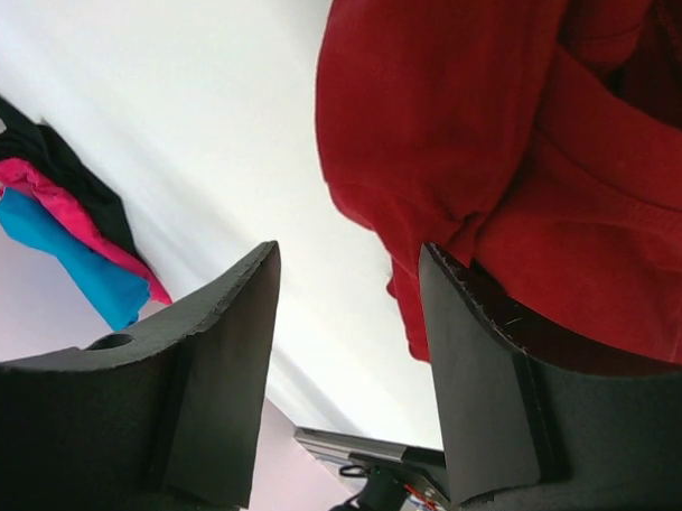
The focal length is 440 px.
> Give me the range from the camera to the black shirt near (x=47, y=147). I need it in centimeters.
I'd say 70.3 cm.
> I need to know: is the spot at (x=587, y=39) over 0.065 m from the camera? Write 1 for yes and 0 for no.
1
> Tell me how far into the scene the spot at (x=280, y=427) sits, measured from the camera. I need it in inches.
Somewhere near 38.2 in.
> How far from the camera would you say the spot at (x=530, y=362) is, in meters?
Somewhere near 0.069 m.
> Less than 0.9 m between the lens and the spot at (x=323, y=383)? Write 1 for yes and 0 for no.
1
